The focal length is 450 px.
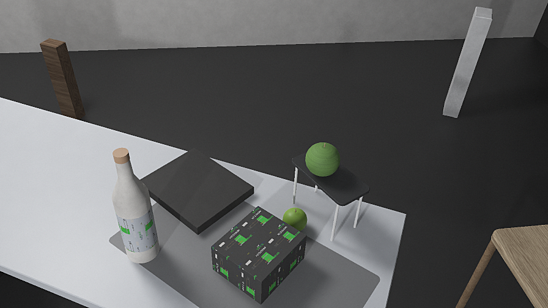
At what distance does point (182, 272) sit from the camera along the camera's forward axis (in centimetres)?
103.4

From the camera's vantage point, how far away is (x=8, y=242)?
1.082m

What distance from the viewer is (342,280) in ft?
3.388

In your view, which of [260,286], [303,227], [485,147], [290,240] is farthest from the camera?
[485,147]

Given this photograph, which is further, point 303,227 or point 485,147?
point 485,147

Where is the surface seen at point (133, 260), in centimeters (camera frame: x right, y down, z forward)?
(-32.3, 24.4, 104.4)

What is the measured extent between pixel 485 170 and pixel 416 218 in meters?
0.611

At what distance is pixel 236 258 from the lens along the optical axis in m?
0.968

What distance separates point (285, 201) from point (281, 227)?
7.21 inches

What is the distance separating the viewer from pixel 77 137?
4.597 ft

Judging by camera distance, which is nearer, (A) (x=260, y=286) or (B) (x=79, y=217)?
(A) (x=260, y=286)

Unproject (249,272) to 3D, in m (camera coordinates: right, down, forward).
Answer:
(-0.050, 0.246, 0.941)

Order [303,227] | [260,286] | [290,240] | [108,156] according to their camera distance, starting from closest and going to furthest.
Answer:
1. [260,286]
2. [290,240]
3. [303,227]
4. [108,156]

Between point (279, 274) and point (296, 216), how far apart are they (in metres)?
0.169

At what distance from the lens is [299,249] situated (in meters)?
1.027

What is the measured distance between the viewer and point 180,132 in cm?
271.1

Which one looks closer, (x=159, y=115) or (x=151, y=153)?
(x=151, y=153)

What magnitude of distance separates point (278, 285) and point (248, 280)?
88 millimetres

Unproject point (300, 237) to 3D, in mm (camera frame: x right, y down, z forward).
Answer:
(60, 187, 1018)

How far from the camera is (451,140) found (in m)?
2.746

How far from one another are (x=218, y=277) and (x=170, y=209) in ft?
0.773

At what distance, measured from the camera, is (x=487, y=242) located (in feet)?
7.013

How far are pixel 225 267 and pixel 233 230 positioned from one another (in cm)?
8.3
